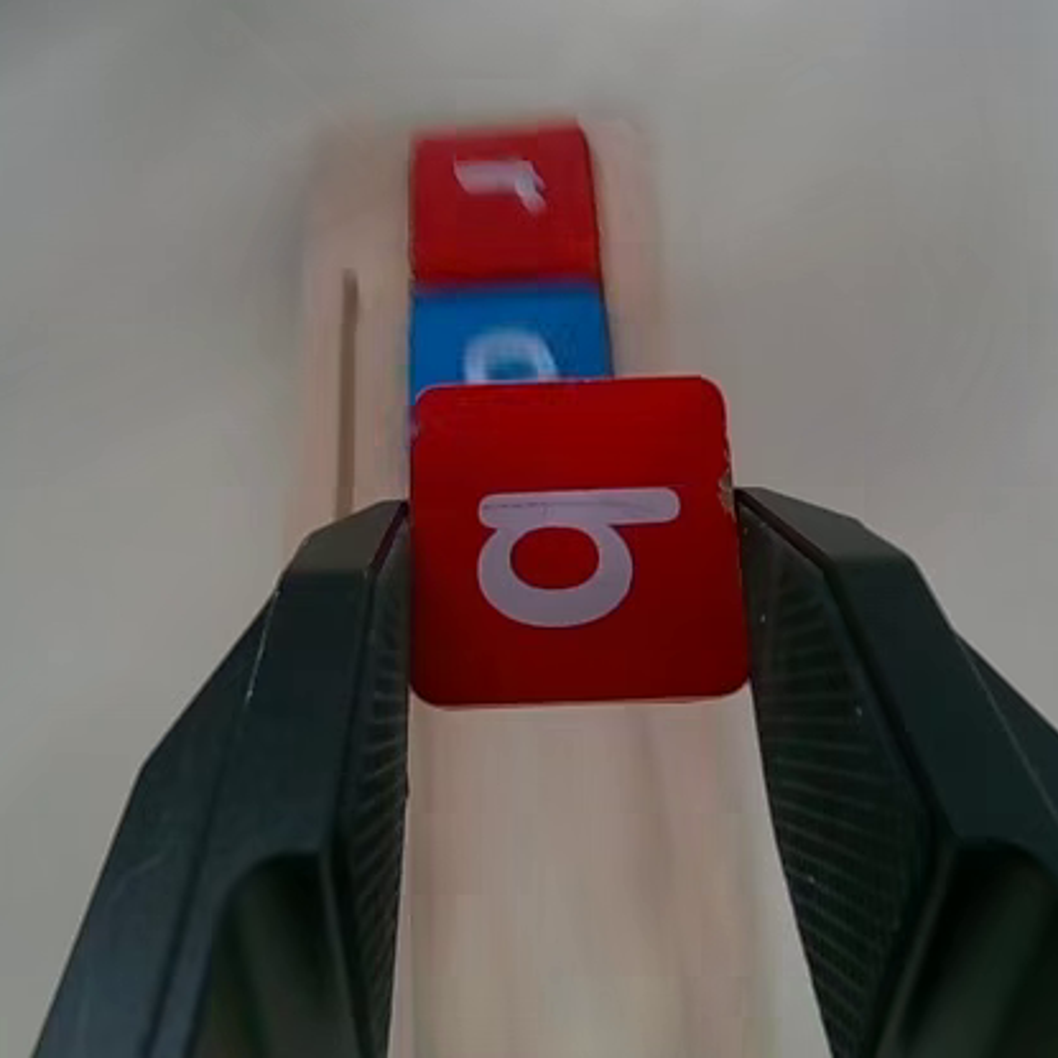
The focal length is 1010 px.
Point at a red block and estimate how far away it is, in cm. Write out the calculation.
Location: (574, 521)
Opposite edges: (570, 384), (582, 700)
Span in pixels = √((582 - 570)² + (700 - 384)²) = 316 px
True span ≈ 3.3 cm
Distance from the camera = focal length × true span / span in pixels = 1010 × 3.3 / 316 = 10.5 cm
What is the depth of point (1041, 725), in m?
0.064
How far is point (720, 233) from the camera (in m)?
0.172
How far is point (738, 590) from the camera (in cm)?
9.8
